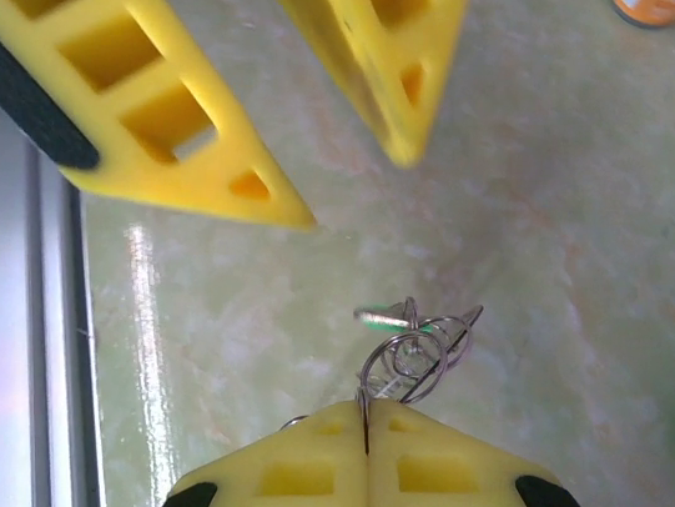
Work out whether point (351,432) or point (16,463) is the more distant one. Tell me briefly. Farther: point (16,463)
I'd like to know the distance between point (480,467) and point (58,301). Tell me briefly. Straight line: 269mm.
Work out how far point (359,304) is from point (16,463). Tell me briefly. I'd say 189mm.
Compute the depth of point (480,467) in camera coordinates. Tell me briefly. Looks like 67mm.
Give the depth of point (185,224) relative to the camera. Tell me briefly. Its depth is about 282mm.
point (58,301) further than 400mm from cam
Reply YES or NO. NO
Give me the range from the camera to point (359,304). Tell me briefly. It's 268mm away.
